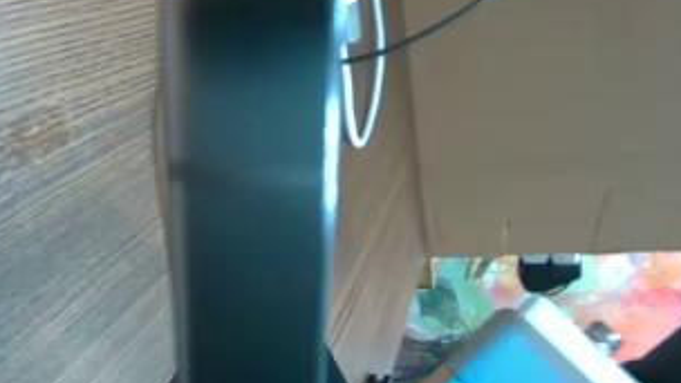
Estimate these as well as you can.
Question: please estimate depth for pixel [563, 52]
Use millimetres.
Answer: approximately 924 millimetres

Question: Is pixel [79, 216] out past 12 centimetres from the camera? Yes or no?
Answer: yes

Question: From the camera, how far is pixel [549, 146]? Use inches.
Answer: approximately 38.4 inches

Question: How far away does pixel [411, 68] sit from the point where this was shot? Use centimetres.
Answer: approximately 98.0 centimetres

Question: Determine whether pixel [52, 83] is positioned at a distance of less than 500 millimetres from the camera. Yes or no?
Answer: yes

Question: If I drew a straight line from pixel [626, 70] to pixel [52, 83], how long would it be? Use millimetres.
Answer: approximately 814 millimetres

